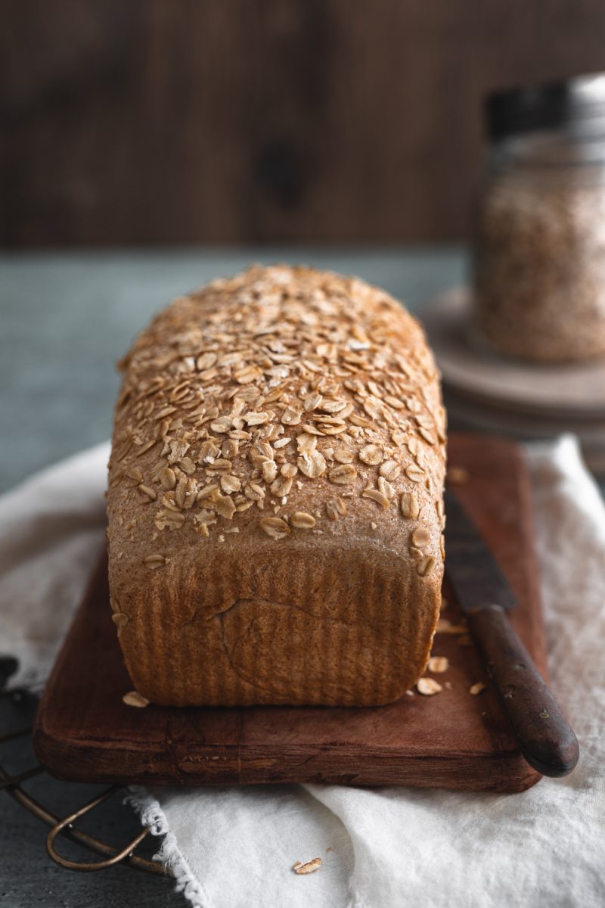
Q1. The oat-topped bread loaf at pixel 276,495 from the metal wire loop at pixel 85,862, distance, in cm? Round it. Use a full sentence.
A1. Measured in 3D, the distance from the oat-topped bread loaf at pixel 276,495 to the metal wire loop at pixel 85,862 is 14 cm.

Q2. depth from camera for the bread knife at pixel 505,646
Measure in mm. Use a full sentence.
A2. In this image, the depth of the bread knife at pixel 505,646 is roughly 507 mm.

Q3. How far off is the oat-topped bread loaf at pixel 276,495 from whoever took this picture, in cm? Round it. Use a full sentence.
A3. The oat-topped bread loaf at pixel 276,495 is at a depth of 47 cm.

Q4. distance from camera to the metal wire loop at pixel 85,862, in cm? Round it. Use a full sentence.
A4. In camera coordinates, the metal wire loop at pixel 85,862 has a depth of 47 cm.

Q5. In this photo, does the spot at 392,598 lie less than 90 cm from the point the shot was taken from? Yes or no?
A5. yes

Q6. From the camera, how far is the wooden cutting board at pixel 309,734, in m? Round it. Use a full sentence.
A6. Relative to the camera, the wooden cutting board at pixel 309,734 sits at a depth of 0.49 m.

